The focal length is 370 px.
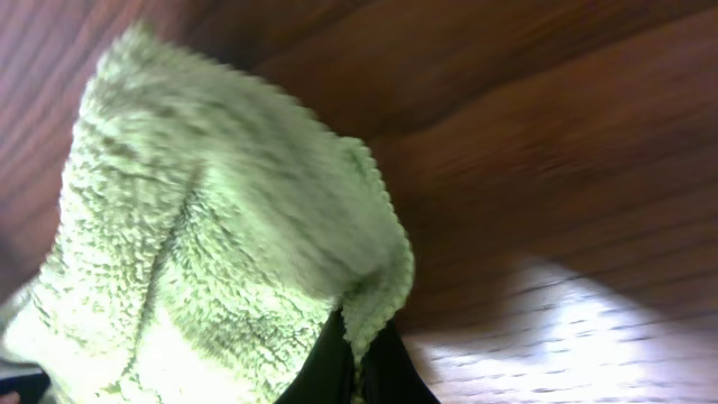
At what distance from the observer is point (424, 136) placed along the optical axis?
0.073 m

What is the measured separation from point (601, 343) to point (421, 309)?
0.037 m

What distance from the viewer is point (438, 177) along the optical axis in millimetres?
75

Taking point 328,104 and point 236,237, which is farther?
point 236,237

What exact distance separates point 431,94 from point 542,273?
0.042 meters

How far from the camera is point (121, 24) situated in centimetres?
9.8

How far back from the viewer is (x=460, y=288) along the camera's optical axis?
82 millimetres

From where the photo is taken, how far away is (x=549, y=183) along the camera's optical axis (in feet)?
0.217

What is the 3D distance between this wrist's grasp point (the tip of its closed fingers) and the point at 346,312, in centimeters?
1.2

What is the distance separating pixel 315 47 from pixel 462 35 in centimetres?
3.0

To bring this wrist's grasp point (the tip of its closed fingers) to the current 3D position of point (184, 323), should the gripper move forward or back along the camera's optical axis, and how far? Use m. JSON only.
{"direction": "forward", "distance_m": 0.029}

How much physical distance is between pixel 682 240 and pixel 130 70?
13.0 cm

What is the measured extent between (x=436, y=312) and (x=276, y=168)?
5.2cm

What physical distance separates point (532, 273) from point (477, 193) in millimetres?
20

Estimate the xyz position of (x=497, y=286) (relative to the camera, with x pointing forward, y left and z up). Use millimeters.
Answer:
(78, -30, -18)

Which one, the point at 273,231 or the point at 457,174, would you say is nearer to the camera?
the point at 457,174

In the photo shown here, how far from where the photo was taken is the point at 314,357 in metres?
0.070

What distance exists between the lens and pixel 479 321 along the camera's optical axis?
0.273 feet

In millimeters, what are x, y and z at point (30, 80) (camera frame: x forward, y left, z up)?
(127, 114, 42)

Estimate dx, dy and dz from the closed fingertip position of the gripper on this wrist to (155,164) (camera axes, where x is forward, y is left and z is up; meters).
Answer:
(0.012, 0.059, 0.046)

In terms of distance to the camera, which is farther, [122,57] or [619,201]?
[122,57]

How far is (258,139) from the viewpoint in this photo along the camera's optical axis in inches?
3.50

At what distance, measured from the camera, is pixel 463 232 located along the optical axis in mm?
77

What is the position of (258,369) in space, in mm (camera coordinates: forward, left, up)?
(118, 32, -55)

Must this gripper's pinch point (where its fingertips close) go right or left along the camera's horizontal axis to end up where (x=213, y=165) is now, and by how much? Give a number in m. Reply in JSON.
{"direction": "left", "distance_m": 0.038}
